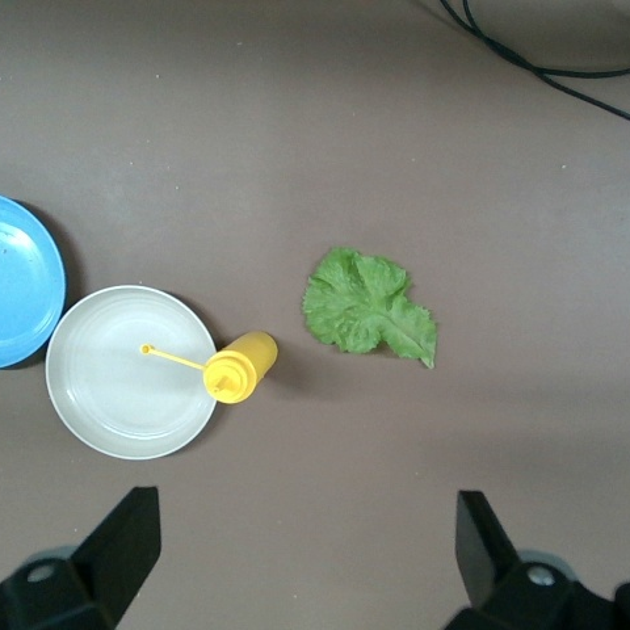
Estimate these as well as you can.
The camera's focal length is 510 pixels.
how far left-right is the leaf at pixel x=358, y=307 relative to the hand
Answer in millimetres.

right 29 millimetres

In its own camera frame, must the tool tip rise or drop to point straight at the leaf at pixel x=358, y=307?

up

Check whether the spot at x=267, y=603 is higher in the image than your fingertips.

no

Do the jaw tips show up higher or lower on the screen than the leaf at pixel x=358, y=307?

lower

